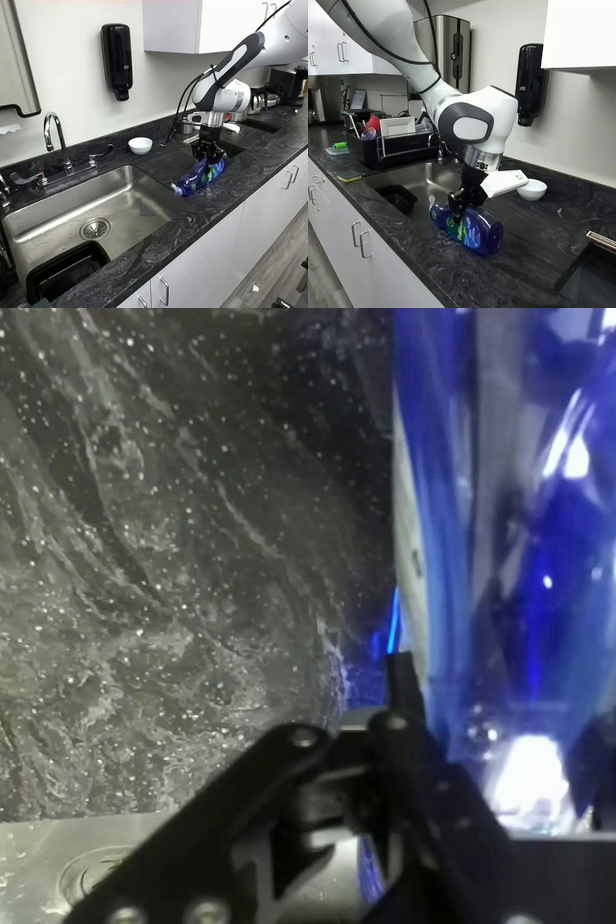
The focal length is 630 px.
pixel (x=45, y=479) camera depth - 7.9 inches
pixel (x=294, y=576) camera depth - 8.7 inches
pixel (x=303, y=768) camera depth - 4.3 inches
pixel (x=278, y=714) camera depth - 10.0 inches
pixel (x=195, y=640) camera depth - 9.2 inches
pixel (x=387, y=636) camera depth - 9.2 inches
